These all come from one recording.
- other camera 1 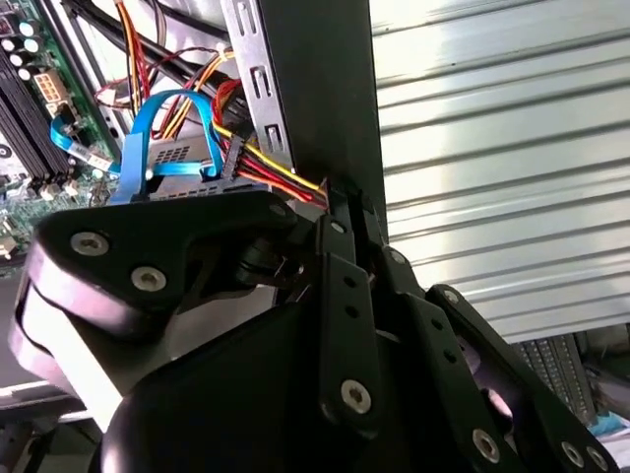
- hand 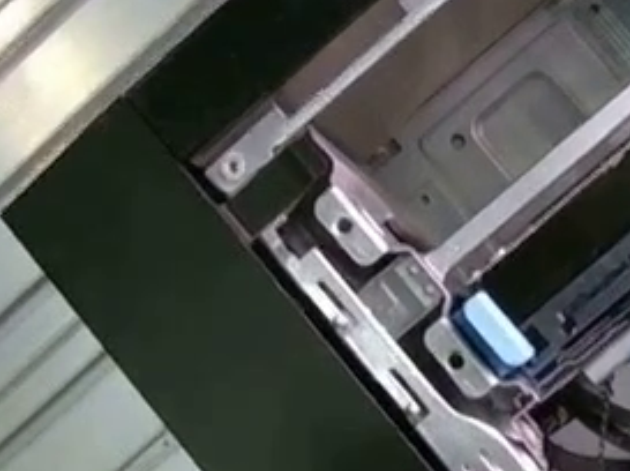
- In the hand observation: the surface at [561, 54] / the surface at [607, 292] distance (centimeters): 17.4
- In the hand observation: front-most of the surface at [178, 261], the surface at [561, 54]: surface at [178, 261]
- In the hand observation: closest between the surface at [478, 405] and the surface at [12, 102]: surface at [478, 405]
